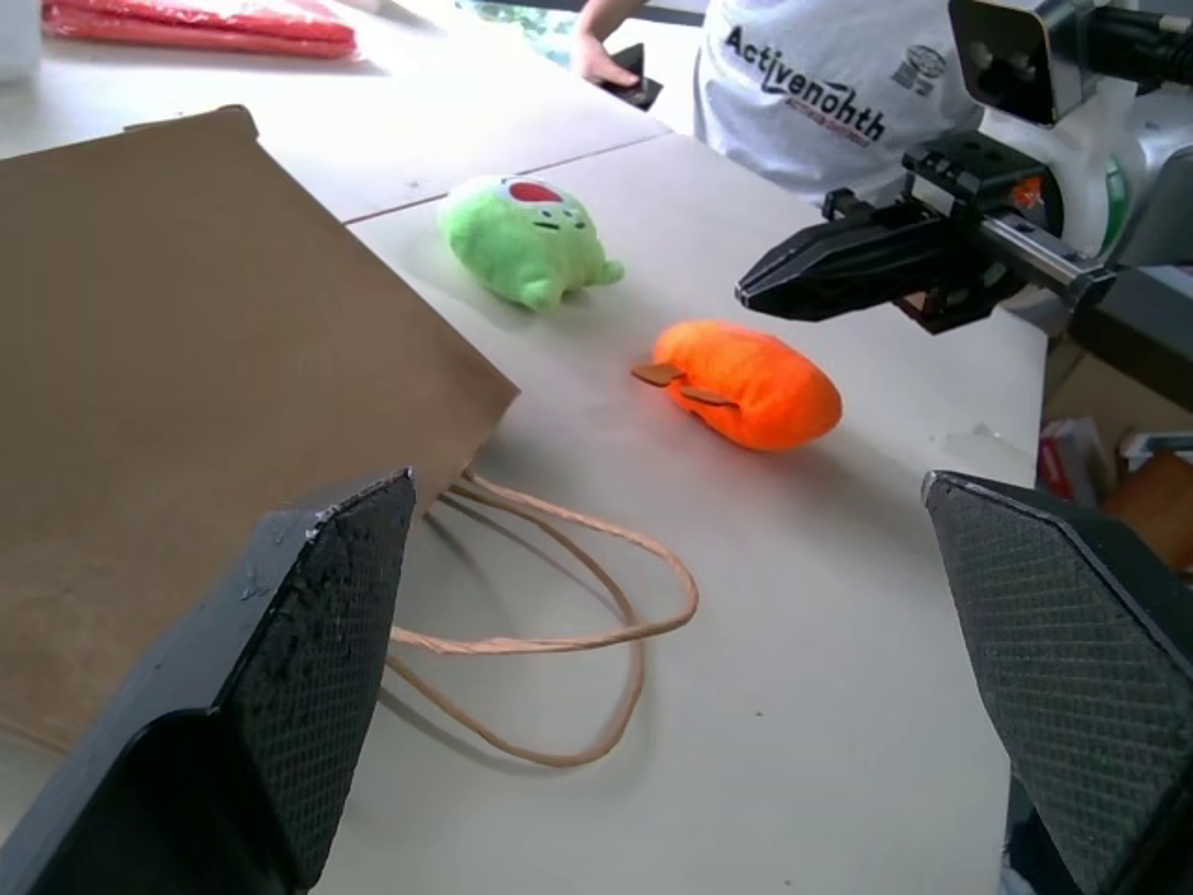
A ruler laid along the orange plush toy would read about 9.4 centimetres.
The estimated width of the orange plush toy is 5.2 centimetres.
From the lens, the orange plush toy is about 33.5 centimetres away.
